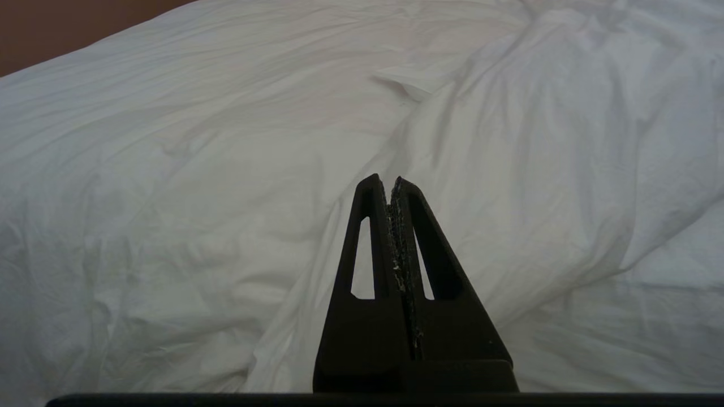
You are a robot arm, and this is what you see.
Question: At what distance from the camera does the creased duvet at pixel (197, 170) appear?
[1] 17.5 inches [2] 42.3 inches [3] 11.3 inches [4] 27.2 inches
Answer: 1

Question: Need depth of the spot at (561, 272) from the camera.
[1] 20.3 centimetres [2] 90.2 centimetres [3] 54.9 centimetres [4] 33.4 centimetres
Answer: 4

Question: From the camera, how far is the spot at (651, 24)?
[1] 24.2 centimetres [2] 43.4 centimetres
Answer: 2

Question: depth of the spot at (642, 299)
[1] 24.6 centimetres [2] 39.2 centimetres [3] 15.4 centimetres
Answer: 2

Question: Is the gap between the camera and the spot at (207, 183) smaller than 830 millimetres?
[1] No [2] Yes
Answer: 2

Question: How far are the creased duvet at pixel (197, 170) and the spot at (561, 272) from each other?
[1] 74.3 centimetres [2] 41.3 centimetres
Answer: 2

